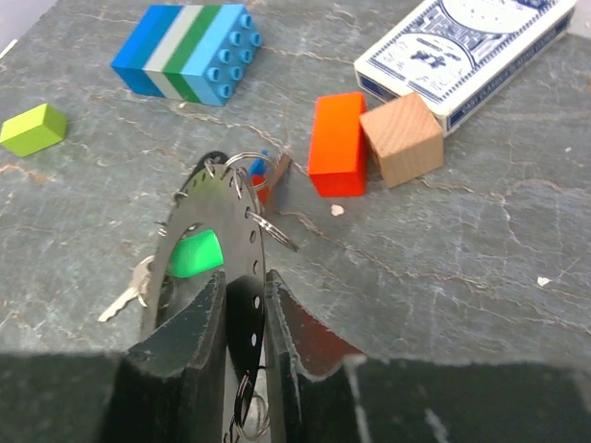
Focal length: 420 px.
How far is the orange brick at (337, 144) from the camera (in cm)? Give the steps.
True size: about 5.6 cm
Endpoints: (337, 94), (337, 197)
Apparent size = 197 - 94 = 103 px
Depth = focal length * true size / apparent size = 420 * 5.6 / 103 = 22.8 cm
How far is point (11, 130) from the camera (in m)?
0.35
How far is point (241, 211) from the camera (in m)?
0.15
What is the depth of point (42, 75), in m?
0.42
